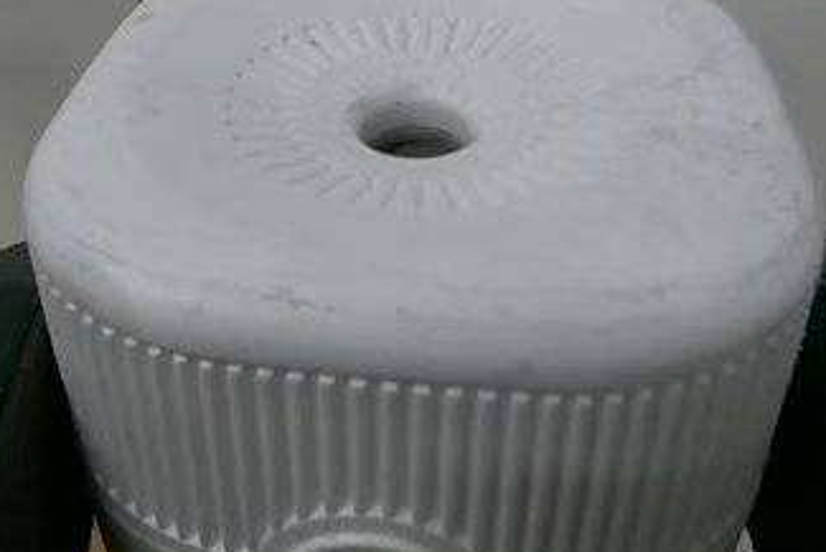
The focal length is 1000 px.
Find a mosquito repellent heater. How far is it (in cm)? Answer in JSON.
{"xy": [423, 293], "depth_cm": 5.8}
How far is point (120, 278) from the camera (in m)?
0.06
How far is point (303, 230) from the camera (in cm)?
6.3
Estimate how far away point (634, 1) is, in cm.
8.9
